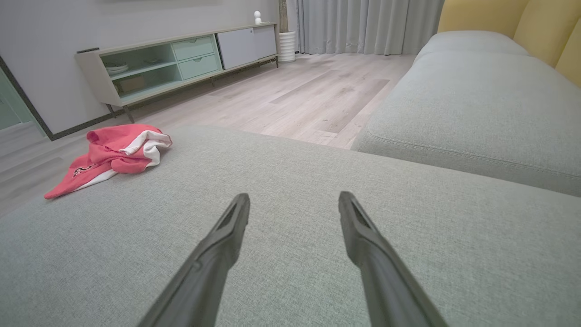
Point 220,181 and point 74,104 differ in depth, and the closer of them is point 220,181.
The photo places point 137,96 at a depth of 165 cm.
Point 114,89 sits 151 cm from the camera.
In this image, the depth of point 324,66 is roughly 273 cm.
The estimated distance from point 483,246 to point 281,232 is 19 cm.
By my estimate, point 281,232 is 24 cm from the camera.
